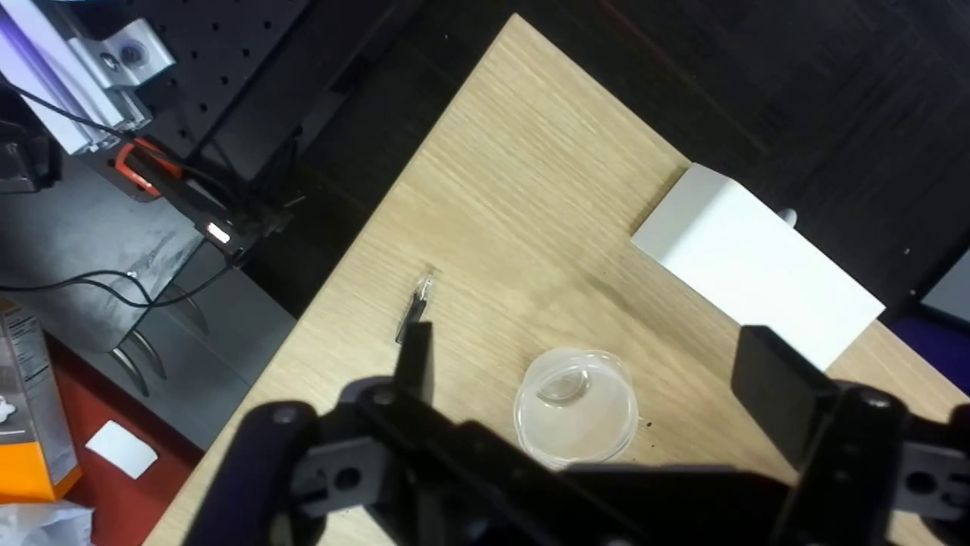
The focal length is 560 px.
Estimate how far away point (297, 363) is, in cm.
44.0
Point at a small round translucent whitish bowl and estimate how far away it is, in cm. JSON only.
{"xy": [596, 424], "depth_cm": 43.8}
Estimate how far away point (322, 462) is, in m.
0.107
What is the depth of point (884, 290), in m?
1.310
